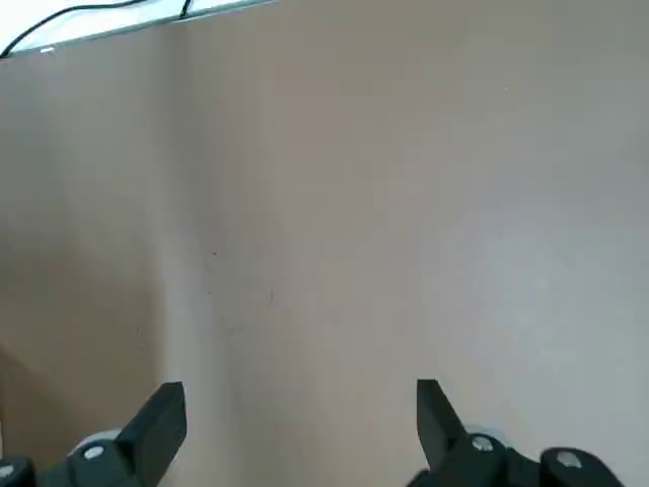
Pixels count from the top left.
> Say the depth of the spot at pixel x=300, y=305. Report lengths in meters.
0.538
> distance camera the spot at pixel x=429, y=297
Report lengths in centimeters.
53.2
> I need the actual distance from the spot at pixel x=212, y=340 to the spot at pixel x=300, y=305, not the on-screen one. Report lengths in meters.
0.134
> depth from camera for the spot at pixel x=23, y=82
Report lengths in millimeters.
510
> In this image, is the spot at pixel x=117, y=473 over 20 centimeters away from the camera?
no
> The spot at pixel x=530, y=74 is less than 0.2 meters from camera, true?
no
